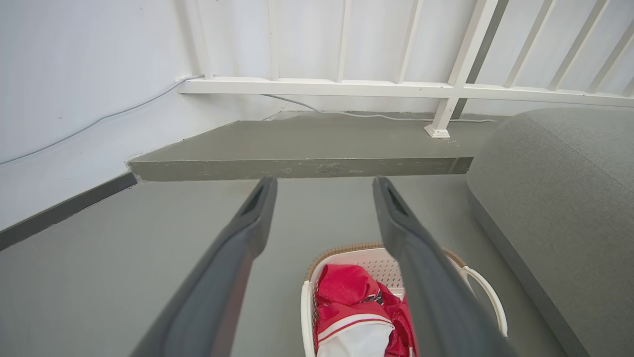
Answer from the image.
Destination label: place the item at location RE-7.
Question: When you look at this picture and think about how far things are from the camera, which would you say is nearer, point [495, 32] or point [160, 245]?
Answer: point [160, 245]

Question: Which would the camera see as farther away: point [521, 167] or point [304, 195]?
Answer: point [304, 195]

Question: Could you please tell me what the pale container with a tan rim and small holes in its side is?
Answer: A laundry-style basket.

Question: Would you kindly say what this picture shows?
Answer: A gripper's two dark fingers reach over a basket holding red and white fabric on a grey floor.

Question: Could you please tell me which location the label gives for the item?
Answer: RE-7

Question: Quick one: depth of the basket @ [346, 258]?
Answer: roughly 44.1 centimeters

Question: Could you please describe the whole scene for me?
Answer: Two dark gripper fingers extend into view above a grey floor, with a light basket of red and white fabric near the bottom. Behind them is a low grey ledge with a white railing and a thin cable running along the white wall. A grey, rounded piece that looks like upholstered furniture sits on the right.

